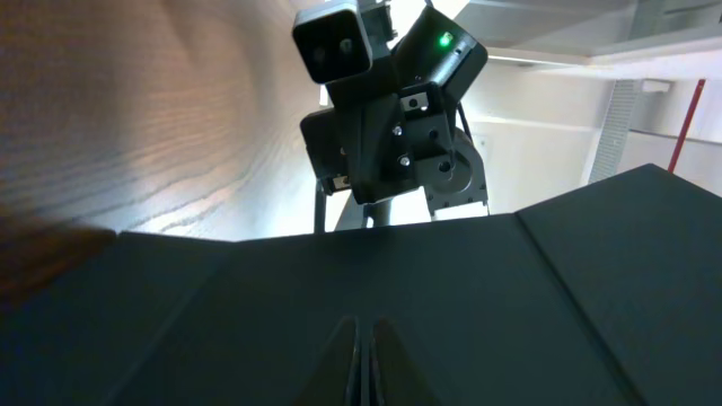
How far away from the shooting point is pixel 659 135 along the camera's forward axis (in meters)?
2.219

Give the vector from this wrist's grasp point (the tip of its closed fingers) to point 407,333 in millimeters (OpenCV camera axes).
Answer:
(18, 16, 45)

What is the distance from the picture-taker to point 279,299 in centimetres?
17.4

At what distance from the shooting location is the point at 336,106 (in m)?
0.238

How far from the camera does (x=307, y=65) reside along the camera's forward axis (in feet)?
0.770

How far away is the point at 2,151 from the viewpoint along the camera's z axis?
0.170 meters

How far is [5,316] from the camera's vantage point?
180 mm

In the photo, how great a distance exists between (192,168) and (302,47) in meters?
0.185

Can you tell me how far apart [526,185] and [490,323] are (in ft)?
9.895

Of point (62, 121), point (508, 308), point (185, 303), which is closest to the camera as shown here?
point (508, 308)

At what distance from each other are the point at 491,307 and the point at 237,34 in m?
0.402

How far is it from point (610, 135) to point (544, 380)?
3.062m

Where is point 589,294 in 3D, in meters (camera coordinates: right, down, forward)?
(0.089, 0.036, 0.143)

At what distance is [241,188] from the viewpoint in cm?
48.2

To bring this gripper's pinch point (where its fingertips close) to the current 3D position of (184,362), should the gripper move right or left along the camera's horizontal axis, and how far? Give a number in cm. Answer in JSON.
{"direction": "left", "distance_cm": 6.9}

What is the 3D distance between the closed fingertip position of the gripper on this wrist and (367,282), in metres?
0.076

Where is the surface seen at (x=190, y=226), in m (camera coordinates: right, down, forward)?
(-0.169, 0.022, 0.356)

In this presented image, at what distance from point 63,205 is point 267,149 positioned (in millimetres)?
378

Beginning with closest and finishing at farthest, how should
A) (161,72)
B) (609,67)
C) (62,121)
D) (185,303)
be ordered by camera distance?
(185,303)
(62,121)
(161,72)
(609,67)

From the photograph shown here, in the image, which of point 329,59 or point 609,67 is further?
point 609,67

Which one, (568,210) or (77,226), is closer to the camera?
(568,210)

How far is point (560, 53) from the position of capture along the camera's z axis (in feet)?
7.362

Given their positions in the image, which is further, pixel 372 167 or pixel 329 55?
pixel 329 55

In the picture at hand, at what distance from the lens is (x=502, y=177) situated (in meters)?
2.901

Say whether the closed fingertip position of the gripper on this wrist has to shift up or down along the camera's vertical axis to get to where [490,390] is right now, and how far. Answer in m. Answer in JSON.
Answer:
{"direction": "down", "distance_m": 0.024}

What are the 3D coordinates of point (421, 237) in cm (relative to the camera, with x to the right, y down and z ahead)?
(3.0, 1.8, 19.2)

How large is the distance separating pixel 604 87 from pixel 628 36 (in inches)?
28.43
